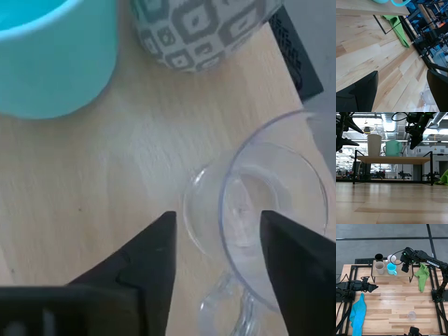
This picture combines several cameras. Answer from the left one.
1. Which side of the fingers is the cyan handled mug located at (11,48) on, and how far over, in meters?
About 0.062 m left, I think.
